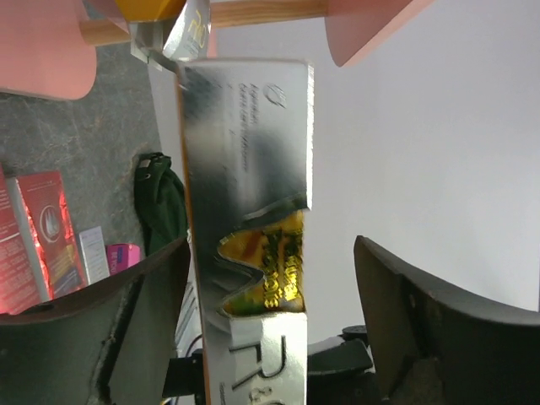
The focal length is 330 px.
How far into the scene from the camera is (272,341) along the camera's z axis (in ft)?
0.464

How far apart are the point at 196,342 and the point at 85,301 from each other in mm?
868

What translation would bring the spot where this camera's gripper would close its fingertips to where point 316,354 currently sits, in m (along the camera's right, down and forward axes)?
(0.033, 0.095, 0.099)

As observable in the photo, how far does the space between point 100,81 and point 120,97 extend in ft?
0.206

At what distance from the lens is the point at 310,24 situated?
0.754 meters

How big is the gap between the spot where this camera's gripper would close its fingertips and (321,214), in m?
0.707

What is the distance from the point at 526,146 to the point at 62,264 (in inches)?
39.11

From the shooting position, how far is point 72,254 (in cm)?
33.6

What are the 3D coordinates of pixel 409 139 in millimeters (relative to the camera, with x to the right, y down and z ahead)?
(331, -158, 807)

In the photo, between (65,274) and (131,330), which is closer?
(131,330)

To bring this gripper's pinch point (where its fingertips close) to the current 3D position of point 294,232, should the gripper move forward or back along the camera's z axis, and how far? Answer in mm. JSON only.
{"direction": "back", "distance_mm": 30}

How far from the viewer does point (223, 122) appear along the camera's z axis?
10.5 centimetres

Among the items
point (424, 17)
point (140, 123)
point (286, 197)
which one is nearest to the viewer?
point (286, 197)

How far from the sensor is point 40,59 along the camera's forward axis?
338 mm

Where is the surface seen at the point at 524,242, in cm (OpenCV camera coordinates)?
(66.5, 10.3, 87.0)

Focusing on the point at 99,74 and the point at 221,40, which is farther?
the point at 221,40

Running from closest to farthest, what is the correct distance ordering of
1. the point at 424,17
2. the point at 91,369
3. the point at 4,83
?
the point at 91,369 < the point at 4,83 < the point at 424,17

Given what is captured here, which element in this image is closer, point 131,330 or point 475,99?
point 131,330

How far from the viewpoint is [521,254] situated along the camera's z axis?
2.878 feet

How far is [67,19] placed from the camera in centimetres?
38.9

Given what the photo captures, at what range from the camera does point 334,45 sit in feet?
1.300

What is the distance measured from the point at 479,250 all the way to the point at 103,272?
892 mm

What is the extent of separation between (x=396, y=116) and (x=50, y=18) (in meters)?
0.695

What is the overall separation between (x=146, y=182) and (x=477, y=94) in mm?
778

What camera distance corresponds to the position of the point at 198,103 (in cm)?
10.3

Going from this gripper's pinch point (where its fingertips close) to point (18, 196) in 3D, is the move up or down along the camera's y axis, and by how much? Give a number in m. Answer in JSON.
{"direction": "up", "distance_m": 0.025}

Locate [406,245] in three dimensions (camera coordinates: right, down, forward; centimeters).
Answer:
(34.5, 10.8, 86.5)
